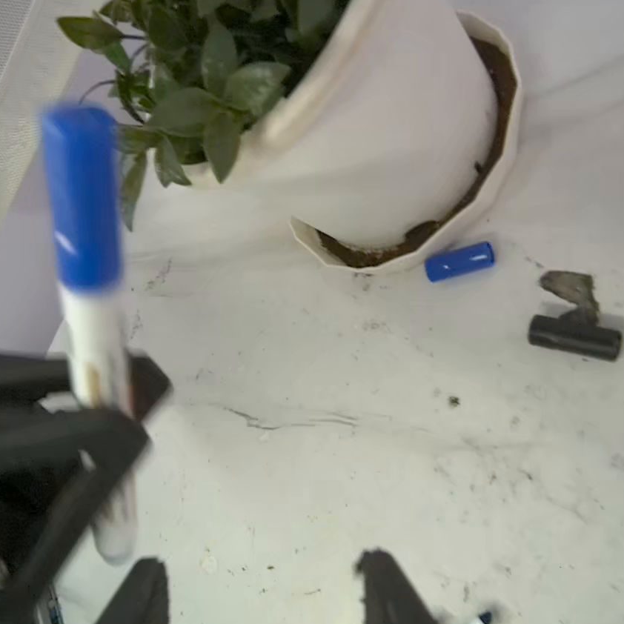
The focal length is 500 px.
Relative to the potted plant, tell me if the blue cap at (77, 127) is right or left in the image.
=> left
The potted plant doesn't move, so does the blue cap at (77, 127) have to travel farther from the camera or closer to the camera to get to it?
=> farther
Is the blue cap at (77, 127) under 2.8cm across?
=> yes
